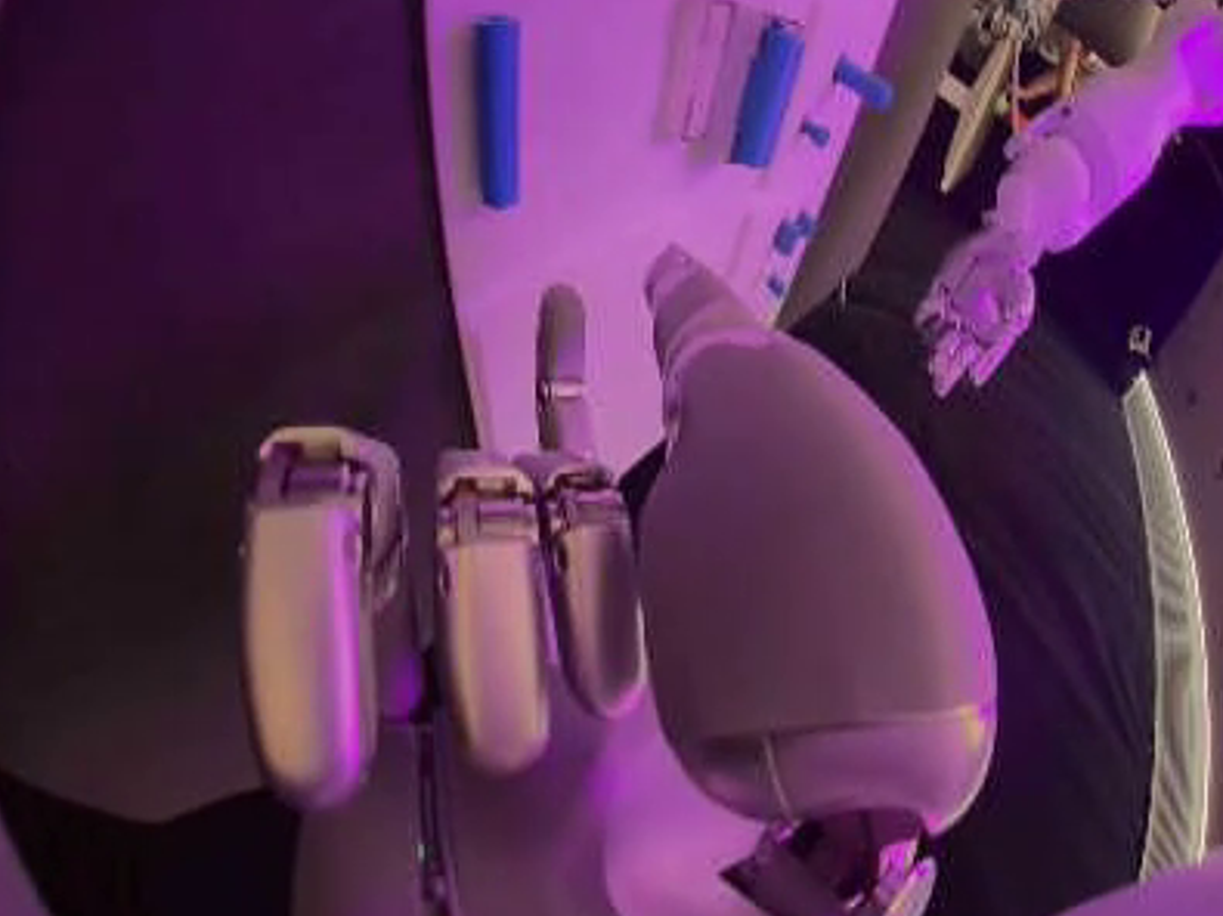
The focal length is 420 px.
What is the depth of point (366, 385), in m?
0.141
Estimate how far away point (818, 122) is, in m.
0.281
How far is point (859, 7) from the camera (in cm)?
23.4
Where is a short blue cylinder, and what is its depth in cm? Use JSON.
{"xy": [500, 38], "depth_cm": 9.4}
